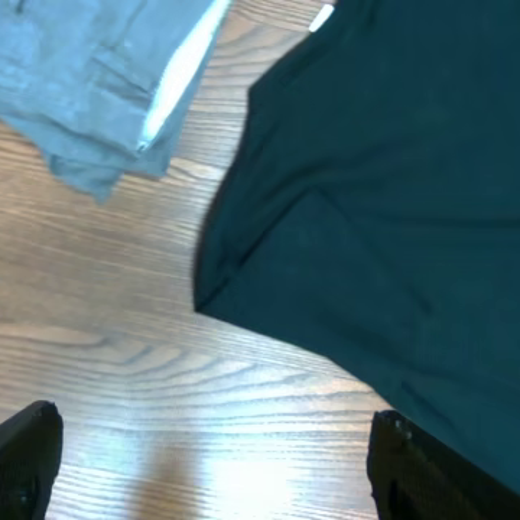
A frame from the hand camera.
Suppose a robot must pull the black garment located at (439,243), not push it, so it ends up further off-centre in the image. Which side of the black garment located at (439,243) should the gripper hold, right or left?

Right.

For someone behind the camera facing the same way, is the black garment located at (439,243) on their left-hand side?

No.

